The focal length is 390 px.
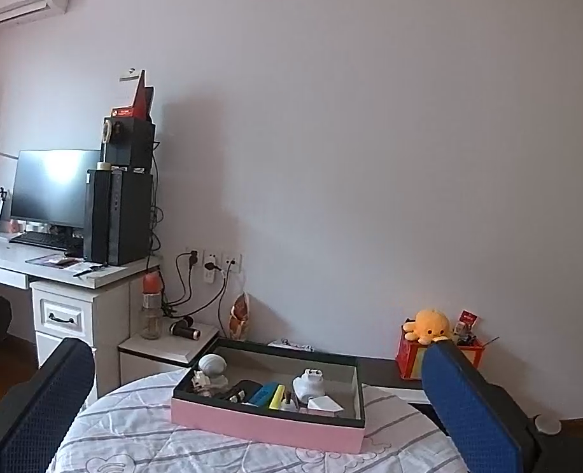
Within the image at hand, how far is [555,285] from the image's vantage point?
1.552 meters

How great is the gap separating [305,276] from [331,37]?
1.069 meters

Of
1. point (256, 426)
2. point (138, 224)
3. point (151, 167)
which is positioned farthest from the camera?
point (151, 167)

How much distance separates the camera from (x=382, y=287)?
5.364ft

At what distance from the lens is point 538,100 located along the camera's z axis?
1.512 meters

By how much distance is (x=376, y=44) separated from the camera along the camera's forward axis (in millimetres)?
1575

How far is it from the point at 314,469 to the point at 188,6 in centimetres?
194.1

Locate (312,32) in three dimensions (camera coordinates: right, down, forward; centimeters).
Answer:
(10.9, -91.3, 159.9)

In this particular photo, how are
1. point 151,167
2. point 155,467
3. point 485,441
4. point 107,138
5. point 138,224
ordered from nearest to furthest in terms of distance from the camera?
point 485,441, point 155,467, point 107,138, point 138,224, point 151,167

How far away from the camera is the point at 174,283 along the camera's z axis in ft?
5.620

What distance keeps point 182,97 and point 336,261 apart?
1.009 m

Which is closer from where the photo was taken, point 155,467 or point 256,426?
point 155,467

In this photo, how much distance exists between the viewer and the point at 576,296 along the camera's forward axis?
154.1cm

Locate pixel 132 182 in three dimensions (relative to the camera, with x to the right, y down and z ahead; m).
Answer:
(-0.620, -0.211, 1.437)

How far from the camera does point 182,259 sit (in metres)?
1.702

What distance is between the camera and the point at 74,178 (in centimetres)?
158.2

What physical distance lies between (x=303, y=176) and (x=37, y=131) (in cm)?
147.0

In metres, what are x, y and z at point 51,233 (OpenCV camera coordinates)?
(-1.184, -0.011, 1.693)

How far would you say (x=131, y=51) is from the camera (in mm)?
1687

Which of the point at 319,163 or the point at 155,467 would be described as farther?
the point at 319,163

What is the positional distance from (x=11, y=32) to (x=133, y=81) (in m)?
1.329

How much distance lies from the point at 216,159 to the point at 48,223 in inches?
34.07

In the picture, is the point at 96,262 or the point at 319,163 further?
the point at 319,163
